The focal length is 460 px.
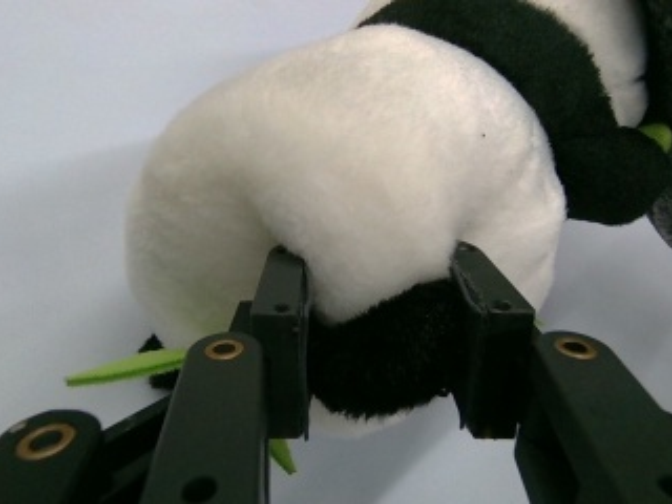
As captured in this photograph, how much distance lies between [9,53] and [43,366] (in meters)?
0.158

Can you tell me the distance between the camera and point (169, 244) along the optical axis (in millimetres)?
107

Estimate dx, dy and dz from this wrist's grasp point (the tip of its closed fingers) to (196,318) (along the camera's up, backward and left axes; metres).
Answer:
(-0.010, -0.008, 0.046)

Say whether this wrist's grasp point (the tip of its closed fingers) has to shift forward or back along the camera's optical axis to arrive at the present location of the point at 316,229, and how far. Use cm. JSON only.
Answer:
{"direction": "back", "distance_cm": 2.4}

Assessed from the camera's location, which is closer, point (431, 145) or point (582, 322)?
point (431, 145)

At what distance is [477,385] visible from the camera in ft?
0.256

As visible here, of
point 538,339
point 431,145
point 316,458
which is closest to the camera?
point 538,339

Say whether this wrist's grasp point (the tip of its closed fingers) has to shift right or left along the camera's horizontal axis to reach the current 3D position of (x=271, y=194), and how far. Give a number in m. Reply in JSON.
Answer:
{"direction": "left", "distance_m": 0.021}

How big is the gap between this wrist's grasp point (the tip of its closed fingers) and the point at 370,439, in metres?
0.095

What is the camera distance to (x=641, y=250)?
33.4cm

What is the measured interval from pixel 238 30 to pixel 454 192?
25.5cm

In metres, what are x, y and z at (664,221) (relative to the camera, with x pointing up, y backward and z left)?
(0.013, -0.189, -0.137)

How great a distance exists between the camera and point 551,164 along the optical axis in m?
0.115

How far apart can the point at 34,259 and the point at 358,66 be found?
0.145 meters

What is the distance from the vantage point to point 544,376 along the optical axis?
0.066m

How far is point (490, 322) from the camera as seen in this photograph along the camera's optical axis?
0.074 meters

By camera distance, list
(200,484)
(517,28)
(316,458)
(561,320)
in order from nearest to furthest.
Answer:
(200,484)
(517,28)
(316,458)
(561,320)

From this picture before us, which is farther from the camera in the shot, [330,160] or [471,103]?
[471,103]

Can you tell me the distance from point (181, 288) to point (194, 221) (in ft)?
0.080

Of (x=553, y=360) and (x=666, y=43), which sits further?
(x=666, y=43)

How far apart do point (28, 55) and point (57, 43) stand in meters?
0.017

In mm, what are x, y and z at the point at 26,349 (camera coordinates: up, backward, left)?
(-33, -151, 104)

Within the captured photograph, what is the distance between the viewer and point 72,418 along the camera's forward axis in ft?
0.195

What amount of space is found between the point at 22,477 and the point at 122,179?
172mm

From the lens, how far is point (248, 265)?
10.4 cm

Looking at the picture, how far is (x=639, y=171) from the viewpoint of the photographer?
0.145 meters

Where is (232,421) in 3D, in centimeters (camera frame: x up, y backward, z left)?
(-2.1, -5.6, 1.3)
